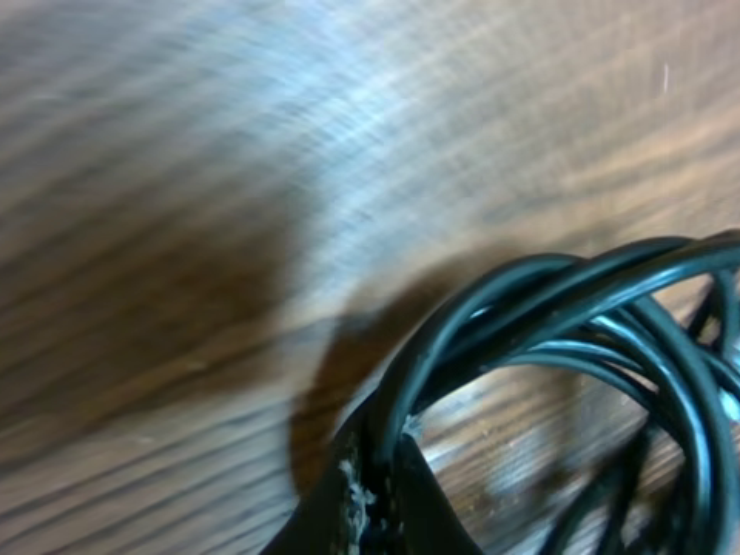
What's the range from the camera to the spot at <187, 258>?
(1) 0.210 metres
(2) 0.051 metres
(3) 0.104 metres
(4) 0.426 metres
3
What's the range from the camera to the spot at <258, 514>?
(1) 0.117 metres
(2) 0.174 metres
1
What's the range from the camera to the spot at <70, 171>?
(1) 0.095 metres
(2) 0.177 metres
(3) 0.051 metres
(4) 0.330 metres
1
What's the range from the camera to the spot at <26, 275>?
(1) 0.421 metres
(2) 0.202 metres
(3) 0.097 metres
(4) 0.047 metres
3
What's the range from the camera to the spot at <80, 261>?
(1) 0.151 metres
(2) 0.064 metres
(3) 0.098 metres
3
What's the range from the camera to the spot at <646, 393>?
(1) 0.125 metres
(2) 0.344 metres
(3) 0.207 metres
1
